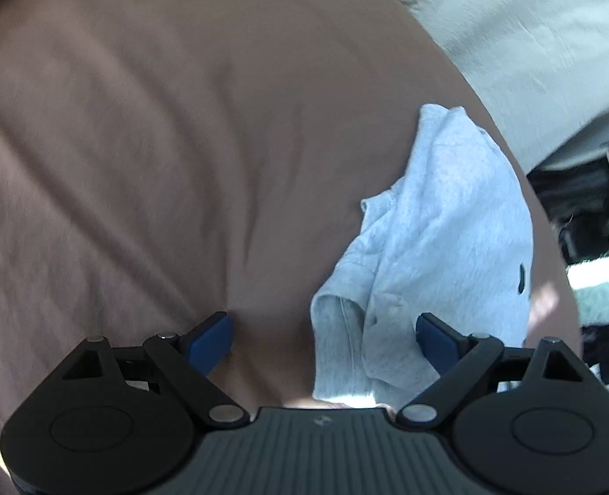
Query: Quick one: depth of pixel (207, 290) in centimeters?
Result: In this image, the depth of pixel (207, 290) is roughly 13.0 cm.
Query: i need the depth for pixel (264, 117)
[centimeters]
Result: Looking through the camera, pixel (264, 117) is about 16.3 cm away.
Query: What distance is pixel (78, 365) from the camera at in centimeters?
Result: Pixel (78, 365) is at a depth of 7.4 cm.
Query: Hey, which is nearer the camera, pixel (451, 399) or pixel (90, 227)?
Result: Of the two, pixel (451, 399) and pixel (90, 227), the one nearest the camera is pixel (451, 399).
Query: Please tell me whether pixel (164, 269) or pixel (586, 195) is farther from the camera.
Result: In terms of distance to the camera, between pixel (164, 269) and pixel (586, 195) the larger belongs to pixel (586, 195).
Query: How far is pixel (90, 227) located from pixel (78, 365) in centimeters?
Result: Measured in 3D, the distance from pixel (90, 227) to pixel (78, 365) is 5.5 cm.
